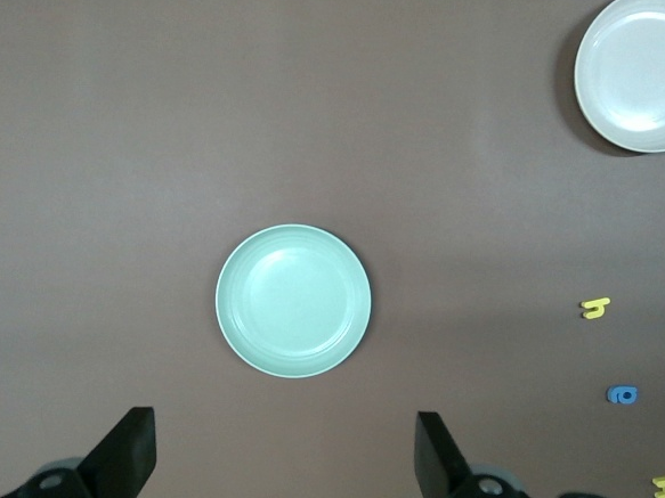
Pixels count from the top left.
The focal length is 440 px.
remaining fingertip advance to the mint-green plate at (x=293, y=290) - 42 cm
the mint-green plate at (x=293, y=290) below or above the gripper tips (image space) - above
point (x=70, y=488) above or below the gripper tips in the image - below
